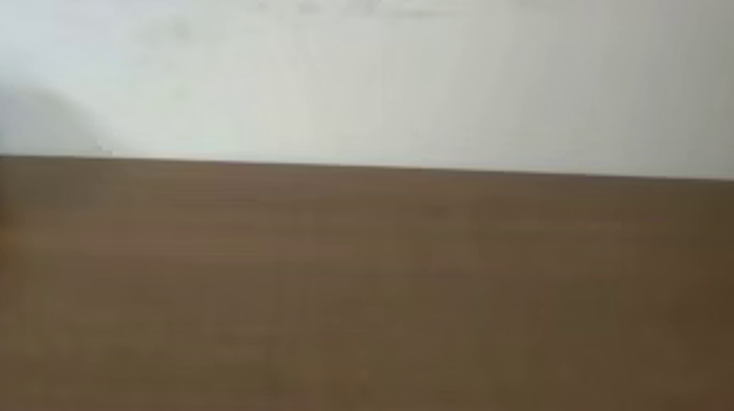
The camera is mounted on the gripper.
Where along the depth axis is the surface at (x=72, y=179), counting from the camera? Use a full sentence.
Relative to the camera, the surface at (x=72, y=179) sits at a depth of 22.9 inches.
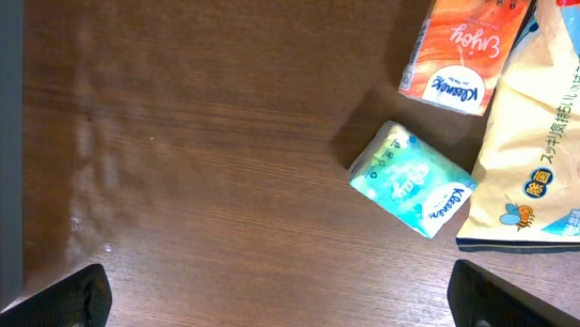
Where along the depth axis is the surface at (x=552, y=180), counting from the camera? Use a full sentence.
Relative to the camera, the surface at (x=552, y=180) sits at a depth of 8.6 inches.
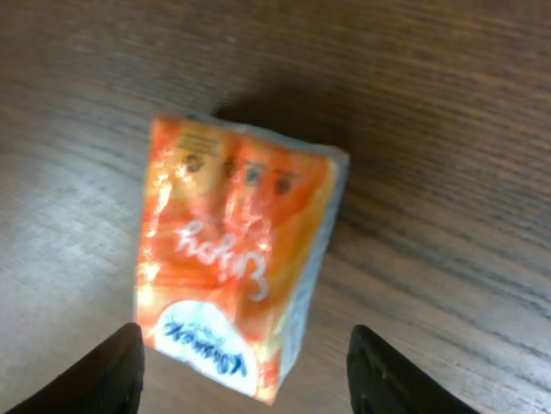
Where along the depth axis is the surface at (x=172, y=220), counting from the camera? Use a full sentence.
Relative to the camera, the surface at (x=172, y=220) sits at a depth of 3.9 inches.
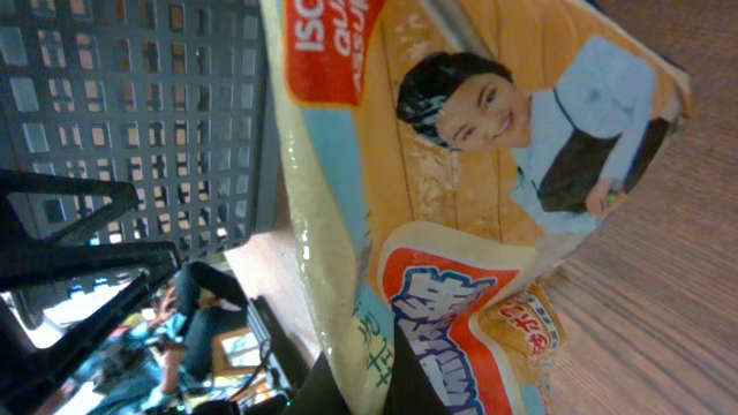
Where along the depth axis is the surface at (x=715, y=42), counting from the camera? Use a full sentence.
Relative to the camera, the surface at (x=715, y=42) sits at a depth of 5.6 inches.
